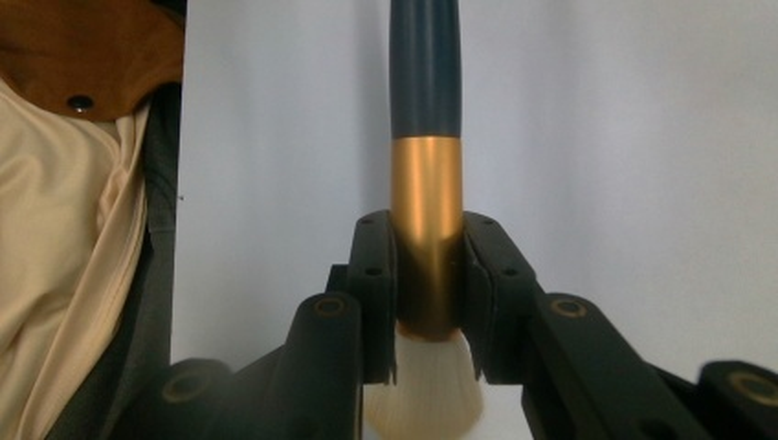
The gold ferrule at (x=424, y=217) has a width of 0.5 inches.
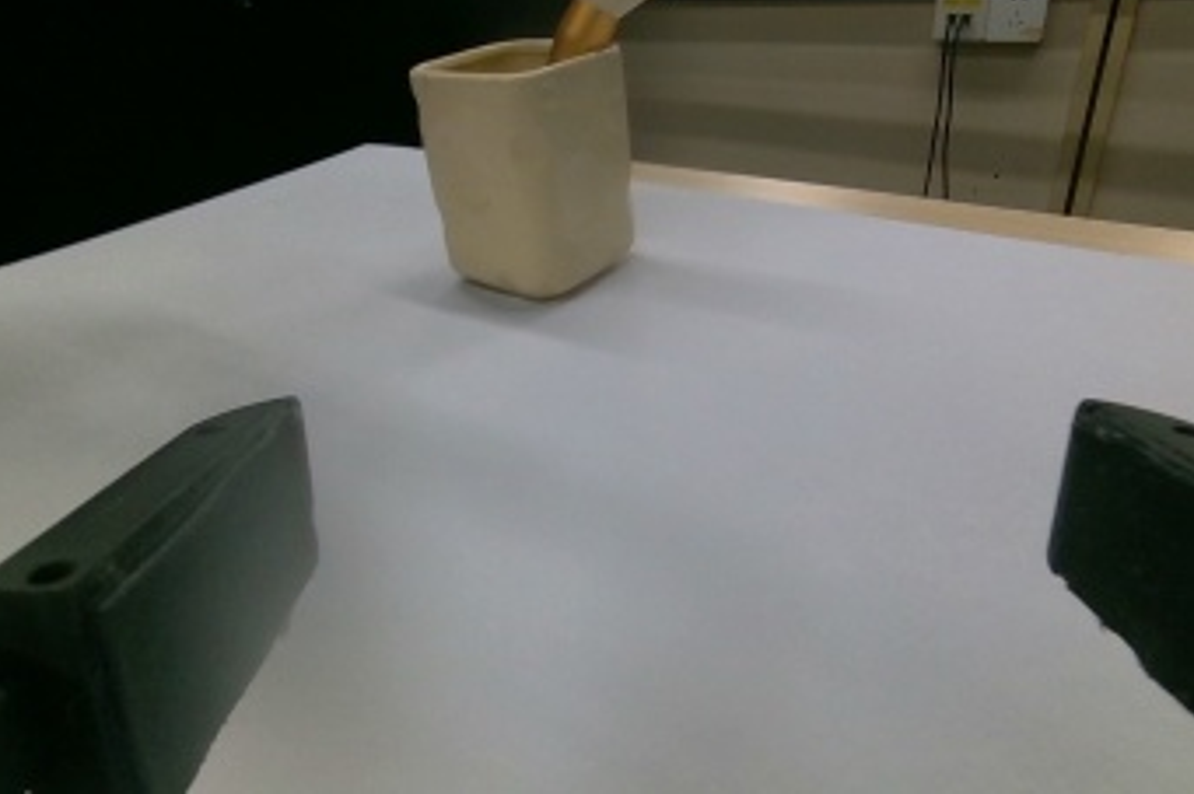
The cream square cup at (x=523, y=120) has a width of 3.8 inches.
